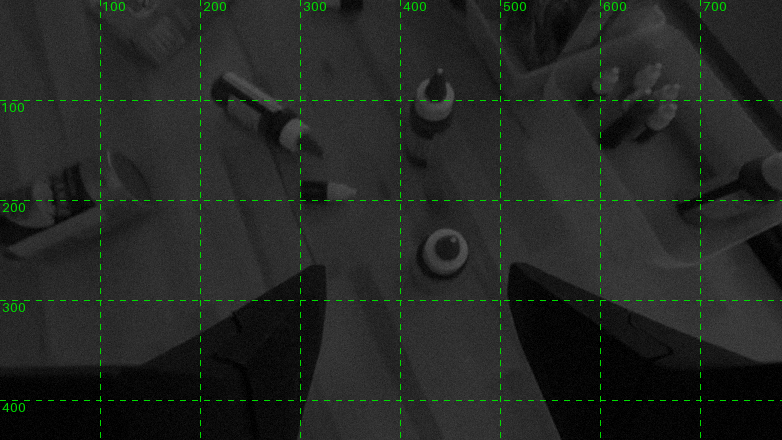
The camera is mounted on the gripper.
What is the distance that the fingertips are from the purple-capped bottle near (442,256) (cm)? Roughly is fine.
14
